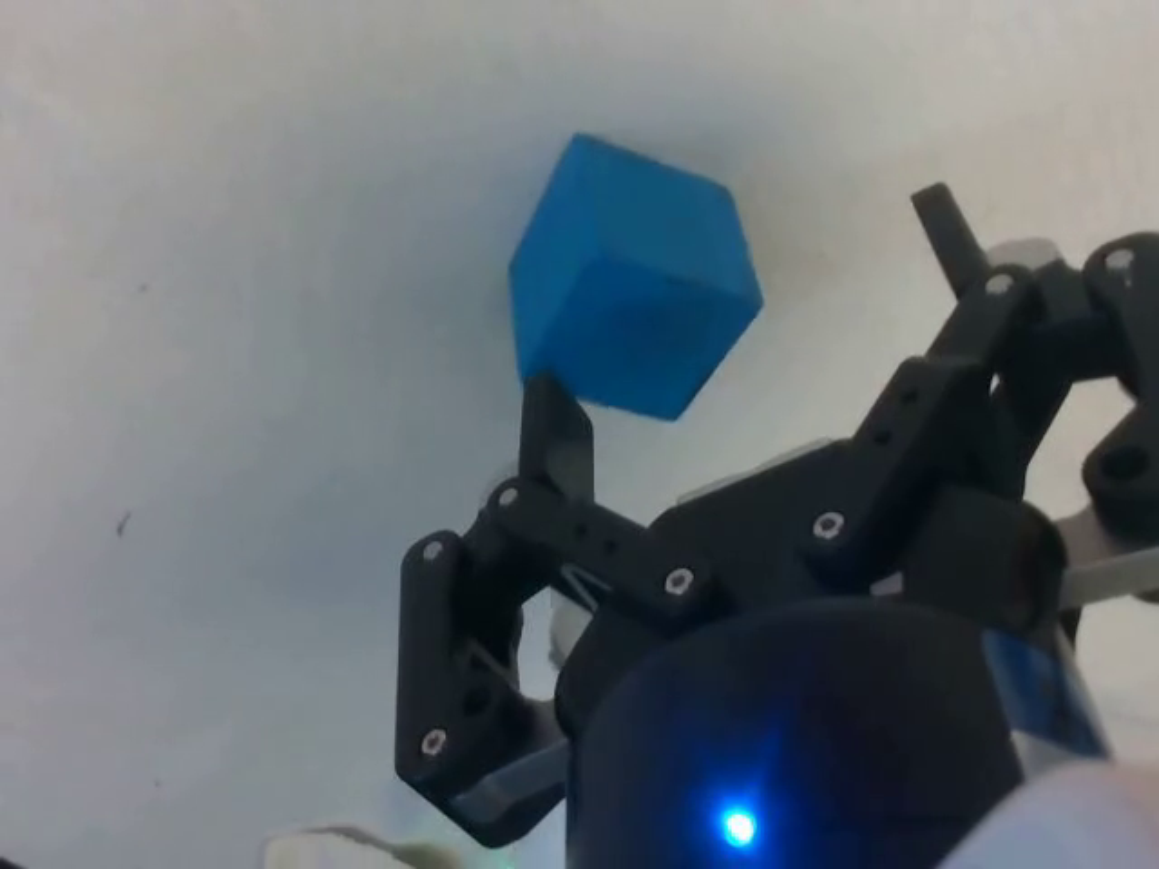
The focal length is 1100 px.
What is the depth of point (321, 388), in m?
0.358
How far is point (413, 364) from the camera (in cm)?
35.4
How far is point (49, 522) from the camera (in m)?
0.396
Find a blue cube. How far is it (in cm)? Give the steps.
Location: (636, 301)
Endpoints: (592, 402), (678, 168)
Span in pixels = √((678 - 592)² + (402 - 168)²) = 249 px
Real span ≈ 6.7 cm
Distance = focal length · real span / span in pixels = 1100 · 6.7 / 249 = 29.6 cm
